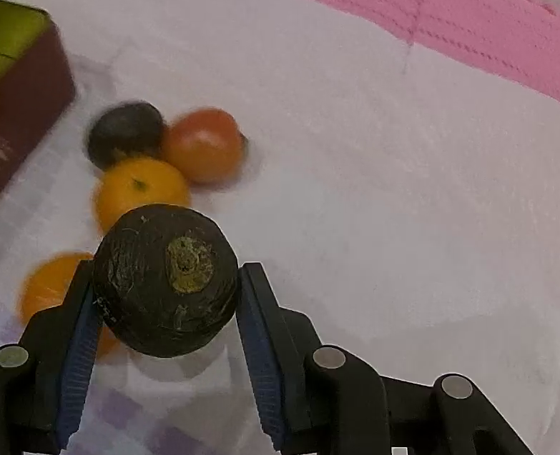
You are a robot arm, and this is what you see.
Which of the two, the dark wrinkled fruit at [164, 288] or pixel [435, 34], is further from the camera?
Pixel [435, 34], it's more distant.
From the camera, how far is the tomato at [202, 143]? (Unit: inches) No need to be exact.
Estimated at 7 in.
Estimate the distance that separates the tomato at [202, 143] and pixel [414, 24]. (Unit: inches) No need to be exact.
They're about 7 in apart.
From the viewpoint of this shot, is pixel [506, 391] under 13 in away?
Yes.
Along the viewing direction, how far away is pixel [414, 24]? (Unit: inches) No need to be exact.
It's about 10 in away.
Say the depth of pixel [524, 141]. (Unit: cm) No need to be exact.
It's 22 cm away.
